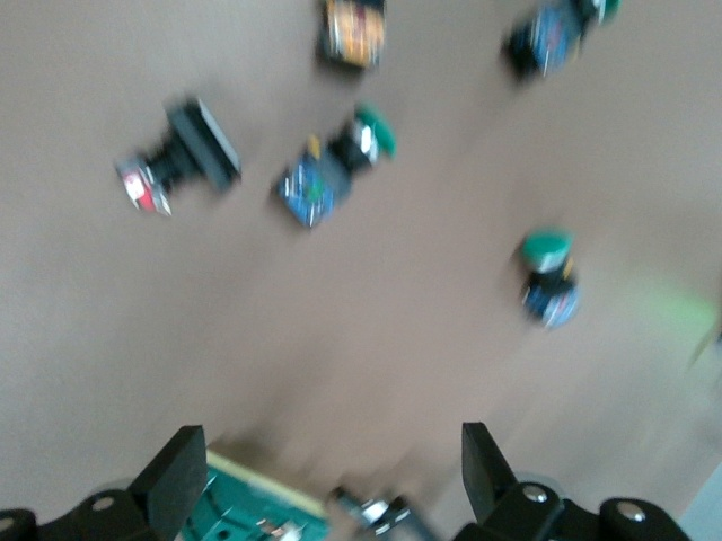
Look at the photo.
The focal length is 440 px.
pixel (373,25) observed depth (cm) ... 25.2
pixel (82,63) vs pixel (209,491) closest ... pixel (82,63)
farther object (pixel (62,94) | pixel (331,472)) ... pixel (331,472)
camera-to-pixel (459,455) distance (cm) ... 41.6
depth at pixel (604,298) (cm) ... 42.9
